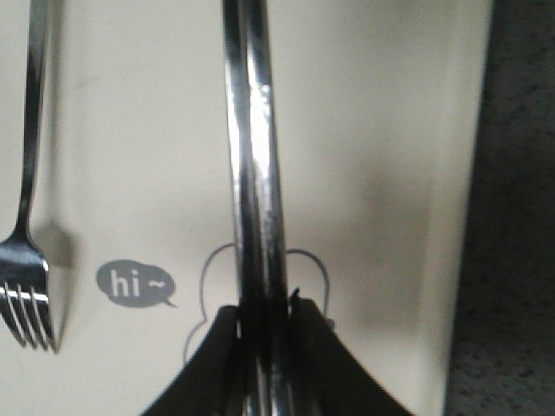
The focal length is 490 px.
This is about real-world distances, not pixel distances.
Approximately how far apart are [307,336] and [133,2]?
0.465 feet

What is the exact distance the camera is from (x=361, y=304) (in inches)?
6.97

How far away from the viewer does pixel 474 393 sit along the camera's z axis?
6.91 inches

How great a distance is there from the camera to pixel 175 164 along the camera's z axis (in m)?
0.183

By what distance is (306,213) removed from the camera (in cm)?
17.7

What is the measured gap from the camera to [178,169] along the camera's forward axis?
183 millimetres

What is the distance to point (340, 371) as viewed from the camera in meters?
0.083

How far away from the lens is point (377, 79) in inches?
6.64

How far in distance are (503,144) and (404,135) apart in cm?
3.1

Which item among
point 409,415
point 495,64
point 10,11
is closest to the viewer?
point 409,415

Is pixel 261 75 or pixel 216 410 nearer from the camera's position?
pixel 216 410

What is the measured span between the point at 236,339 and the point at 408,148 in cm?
10.0

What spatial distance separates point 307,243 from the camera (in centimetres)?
17.8

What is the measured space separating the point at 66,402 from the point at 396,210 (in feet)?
0.497

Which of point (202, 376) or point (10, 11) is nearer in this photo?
point (202, 376)

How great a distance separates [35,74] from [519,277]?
18.8 cm

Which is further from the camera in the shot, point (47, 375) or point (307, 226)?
point (47, 375)

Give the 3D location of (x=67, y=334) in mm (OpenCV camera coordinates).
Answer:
(-84, 51, 197)

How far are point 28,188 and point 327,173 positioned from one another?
0.115m

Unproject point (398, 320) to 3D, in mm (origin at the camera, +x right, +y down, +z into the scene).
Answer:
(42, 39, 175)

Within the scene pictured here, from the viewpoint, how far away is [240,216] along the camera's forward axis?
11.0 centimetres

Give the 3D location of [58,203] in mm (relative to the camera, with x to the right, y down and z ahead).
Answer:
(-86, -2, 192)

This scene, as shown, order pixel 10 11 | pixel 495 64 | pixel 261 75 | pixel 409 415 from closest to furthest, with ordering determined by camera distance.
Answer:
pixel 409 415 < pixel 261 75 < pixel 495 64 < pixel 10 11
